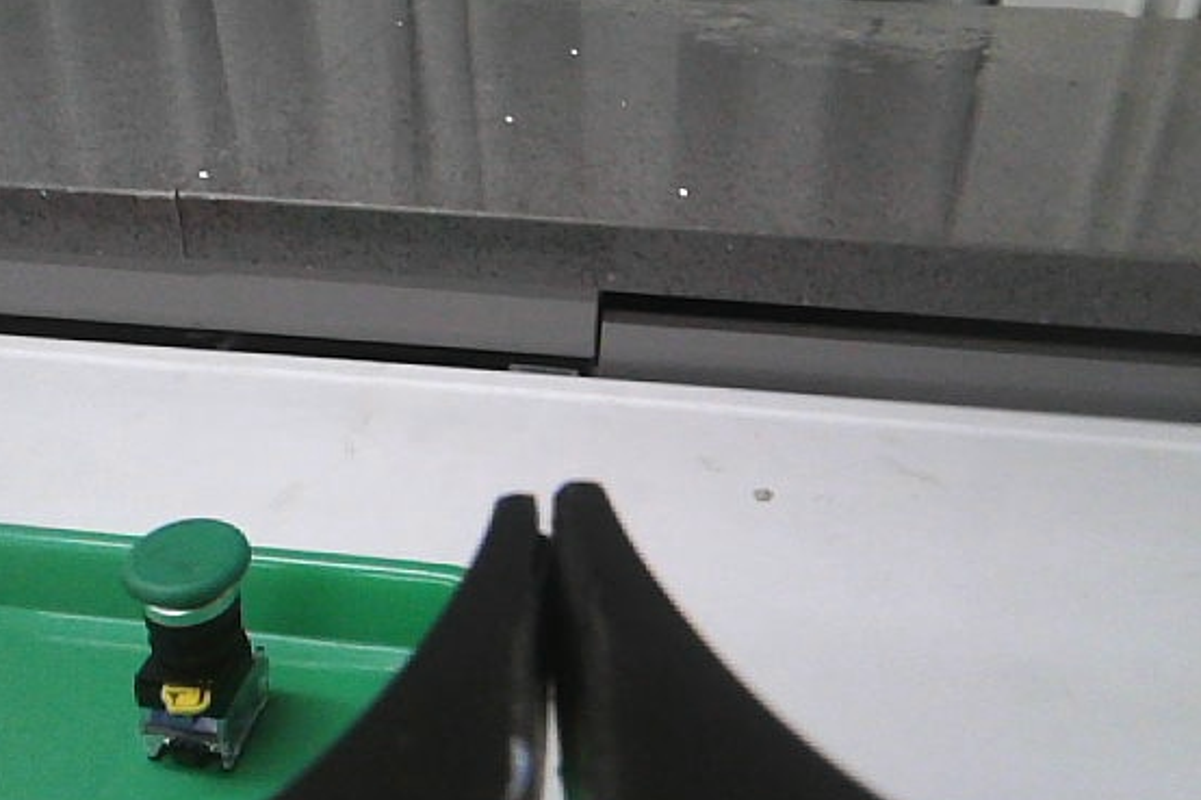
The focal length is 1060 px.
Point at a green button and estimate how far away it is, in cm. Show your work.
Position in the image: (187, 562)
Edge pixels: (126, 563), (248, 563)
Apparent size = 248 - 126 = 122 px
Actual size: about 3.6 cm
Depth = focal length * actual size / apparent size = 1060 * 3.6 / 122 = 31.3 cm
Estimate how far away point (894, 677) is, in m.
0.402
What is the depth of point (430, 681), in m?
0.076
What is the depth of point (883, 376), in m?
0.573
